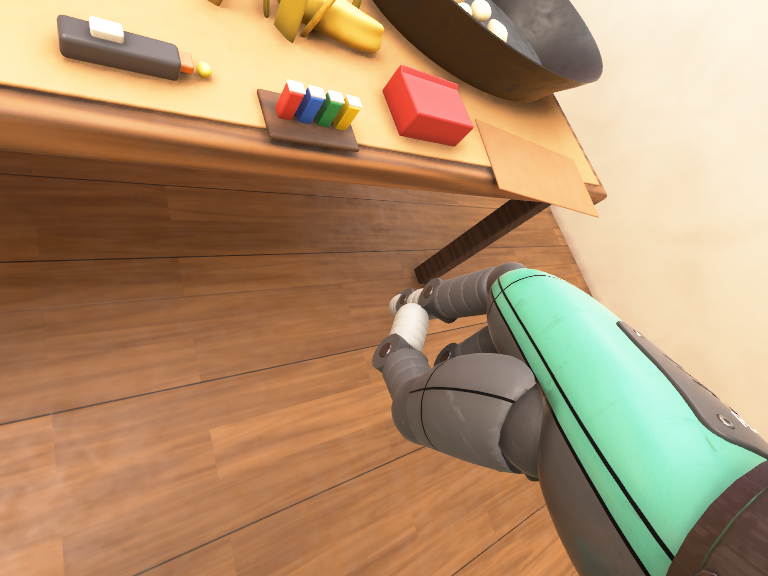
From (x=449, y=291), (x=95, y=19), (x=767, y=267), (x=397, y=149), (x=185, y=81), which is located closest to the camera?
(x=449, y=291)

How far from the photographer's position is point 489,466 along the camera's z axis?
10.1cm

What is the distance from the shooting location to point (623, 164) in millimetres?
2191

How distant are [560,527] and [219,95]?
0.565 meters

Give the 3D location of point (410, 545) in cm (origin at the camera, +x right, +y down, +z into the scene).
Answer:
(7.7, 74.5, 116.2)

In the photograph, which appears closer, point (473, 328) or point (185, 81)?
point (185, 81)

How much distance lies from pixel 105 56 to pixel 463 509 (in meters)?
1.420

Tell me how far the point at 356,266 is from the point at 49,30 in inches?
43.45

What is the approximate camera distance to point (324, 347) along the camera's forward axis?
1267mm

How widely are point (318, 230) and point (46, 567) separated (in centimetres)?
108.2

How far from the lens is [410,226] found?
68.12 inches

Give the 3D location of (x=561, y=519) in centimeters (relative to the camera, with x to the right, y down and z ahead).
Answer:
(3.3, 4.3, 7.5)

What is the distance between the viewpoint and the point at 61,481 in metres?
0.816

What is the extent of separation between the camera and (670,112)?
200.7 centimetres

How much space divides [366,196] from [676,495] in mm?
1648

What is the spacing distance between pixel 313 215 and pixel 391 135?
83.6 cm

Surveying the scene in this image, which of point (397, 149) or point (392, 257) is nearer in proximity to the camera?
point (397, 149)

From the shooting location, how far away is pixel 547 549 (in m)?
1.431

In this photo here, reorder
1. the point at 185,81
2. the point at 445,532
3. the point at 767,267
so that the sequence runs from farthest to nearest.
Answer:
the point at 767,267, the point at 445,532, the point at 185,81

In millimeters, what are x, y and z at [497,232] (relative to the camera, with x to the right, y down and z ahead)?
(369, -180, 1304)

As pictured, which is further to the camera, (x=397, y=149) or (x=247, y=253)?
(x=247, y=253)

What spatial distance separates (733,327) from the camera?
188.1 cm

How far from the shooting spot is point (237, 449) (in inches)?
39.98
